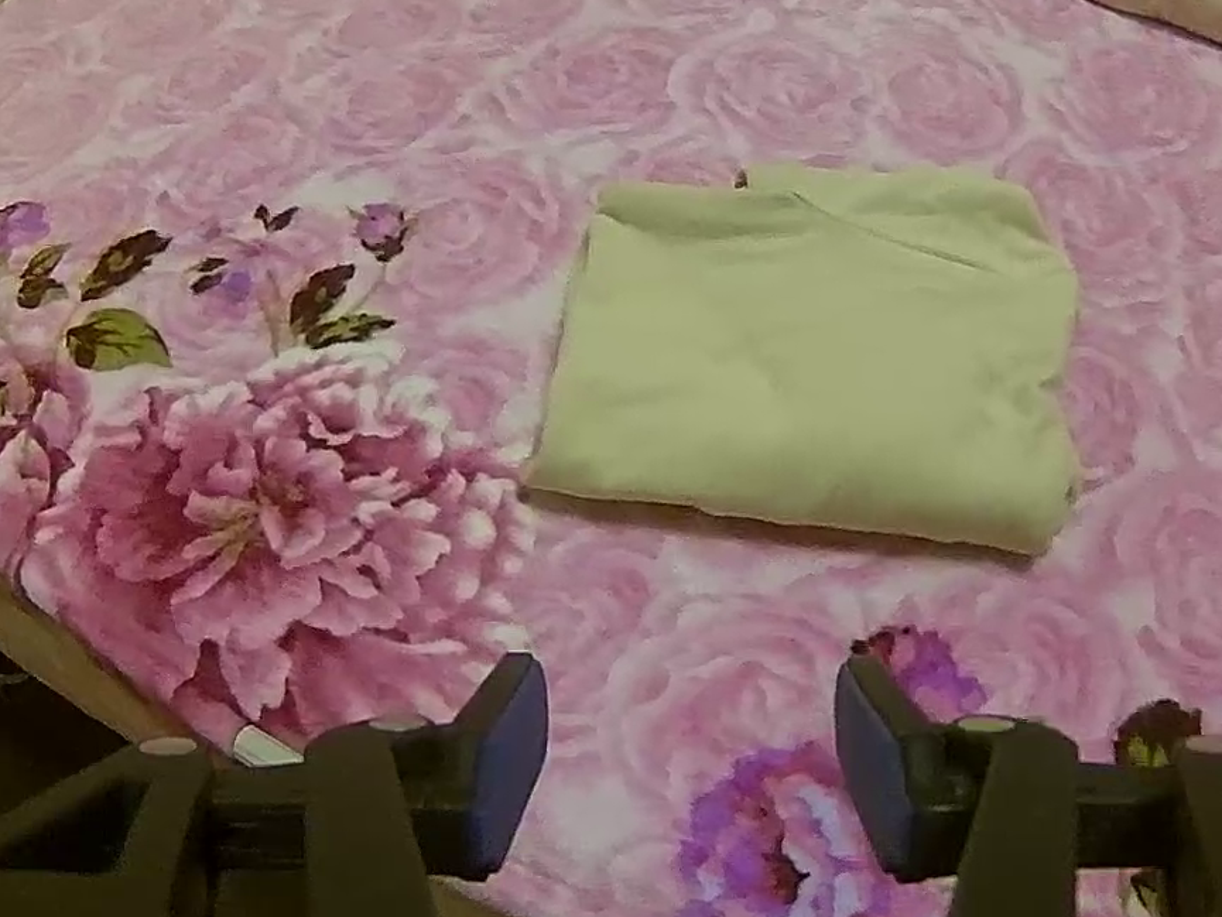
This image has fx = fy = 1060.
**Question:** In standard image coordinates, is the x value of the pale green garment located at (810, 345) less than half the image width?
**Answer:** no

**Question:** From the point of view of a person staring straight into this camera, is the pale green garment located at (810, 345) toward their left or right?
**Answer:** left

